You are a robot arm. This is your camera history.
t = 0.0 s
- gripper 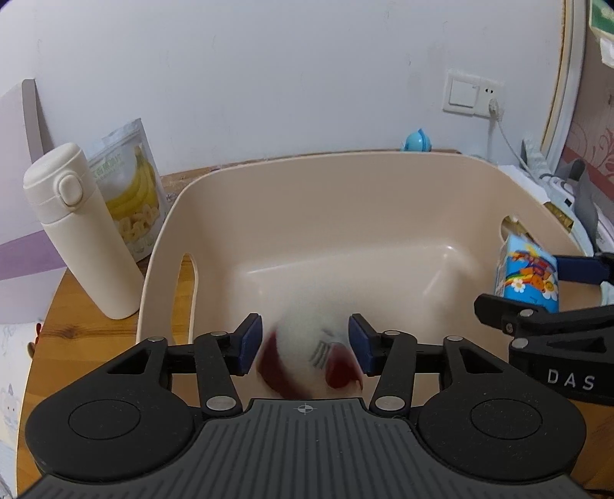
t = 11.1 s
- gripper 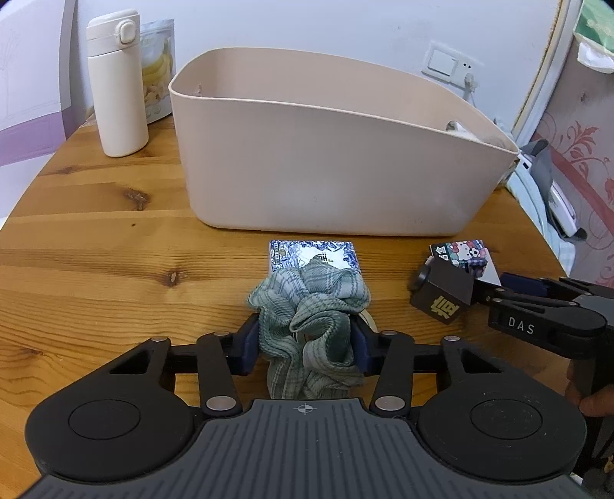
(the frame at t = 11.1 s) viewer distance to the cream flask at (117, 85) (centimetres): 21.9
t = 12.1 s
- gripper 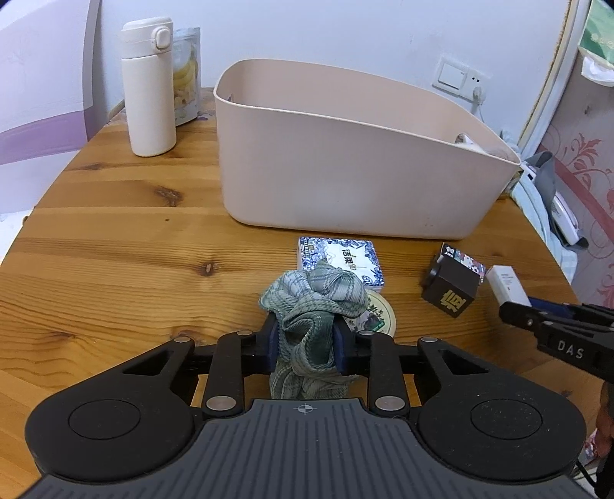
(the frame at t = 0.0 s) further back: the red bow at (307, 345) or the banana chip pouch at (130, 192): banana chip pouch
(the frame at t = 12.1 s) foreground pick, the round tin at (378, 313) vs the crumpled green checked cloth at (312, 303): crumpled green checked cloth
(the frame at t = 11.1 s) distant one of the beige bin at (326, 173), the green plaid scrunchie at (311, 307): beige bin
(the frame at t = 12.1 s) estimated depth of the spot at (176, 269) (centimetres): 21.6
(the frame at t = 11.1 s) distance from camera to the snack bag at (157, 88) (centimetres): 32.5
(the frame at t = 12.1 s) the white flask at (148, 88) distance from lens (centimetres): 25.1
